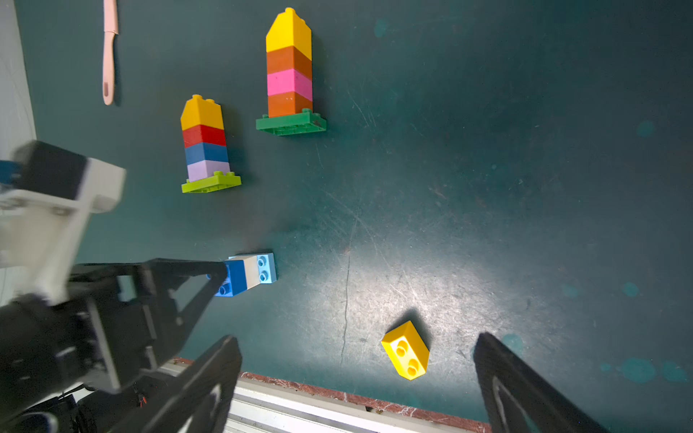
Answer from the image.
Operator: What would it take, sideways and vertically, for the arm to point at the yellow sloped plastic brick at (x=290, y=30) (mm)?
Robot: 60 millimeters to the left, 128 millimeters up.
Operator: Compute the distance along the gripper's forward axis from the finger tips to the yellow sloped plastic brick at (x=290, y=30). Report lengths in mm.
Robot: 209 millimeters.
